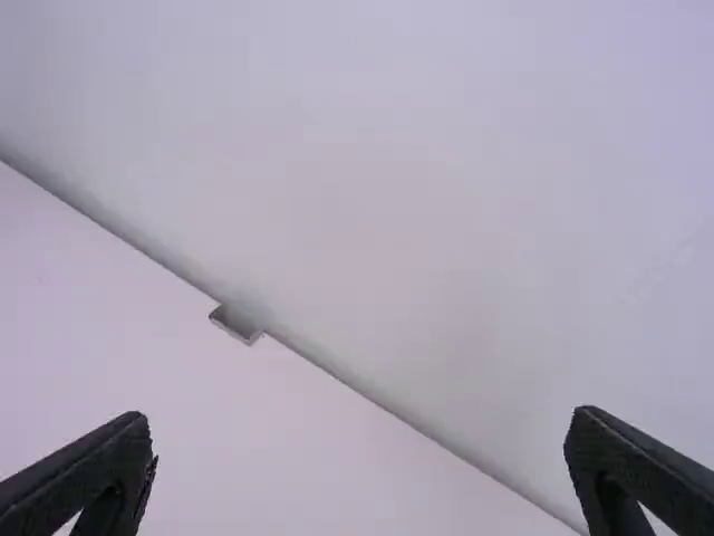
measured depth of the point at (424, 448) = 522 millimetres.
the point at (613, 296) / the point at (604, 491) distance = 358 millimetres.
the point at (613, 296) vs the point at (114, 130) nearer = The point at (613, 296).
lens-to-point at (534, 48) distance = 323 millimetres.
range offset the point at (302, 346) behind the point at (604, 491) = 486 millimetres.
